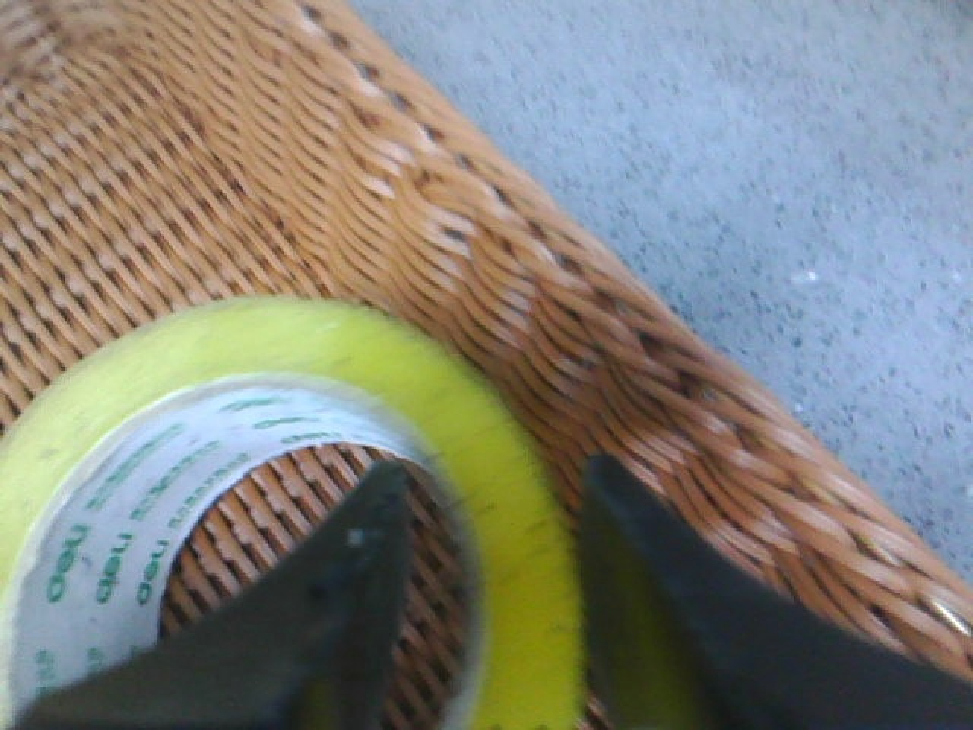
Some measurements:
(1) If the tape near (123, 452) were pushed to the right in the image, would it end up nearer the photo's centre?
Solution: Yes.
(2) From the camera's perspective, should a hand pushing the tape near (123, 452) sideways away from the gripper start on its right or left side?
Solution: Right.
